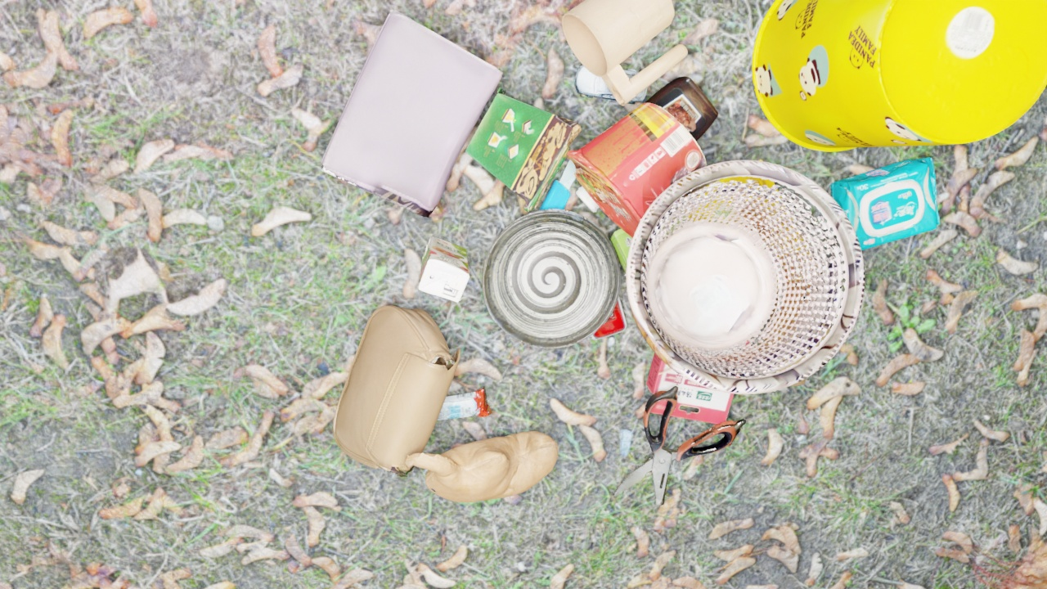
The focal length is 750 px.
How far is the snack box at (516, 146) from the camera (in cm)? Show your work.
Opposite edges: (573, 123), (524, 213)
True span across the line of sight ≈ 12.3 cm
Span in pixels = √((573 - 524)² + (213 - 123)²) = 102 px
Depth = focal length × true span / span in pixels = 750 × 12.3 / 102 = 90.4 cm
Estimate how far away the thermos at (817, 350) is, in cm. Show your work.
Opposite edges: (852, 265), (782, 390)
True span across the line of sight ≈ 19.1 cm
Span in pixels = √((852 - 782)² + (390 - 265)²) = 143 px
Depth = focal length × true span / span in pixels = 750 × 19.1 / 143 = 100.2 cm
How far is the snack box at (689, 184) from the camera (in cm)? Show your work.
Opposite edges: (642, 334), (818, 184)
True span across the line of sight ≈ 29.2 cm
Span in pixels = √((818 - 642)² + (334 - 184)²) = 231 px
Depth = focal length × true span / span in pixels = 750 × 29.2 / 231 = 94.8 cm
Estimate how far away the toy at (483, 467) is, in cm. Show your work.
Opposite edges: (424, 482), (558, 455)
True span across the line of sight ≈ 17.5 cm
Span in pixels = √((558 - 424)² + (482 - 455)²) = 137 px
Depth = focal length × true span / span in pixels = 750 × 17.5 / 137 = 95.8 cm
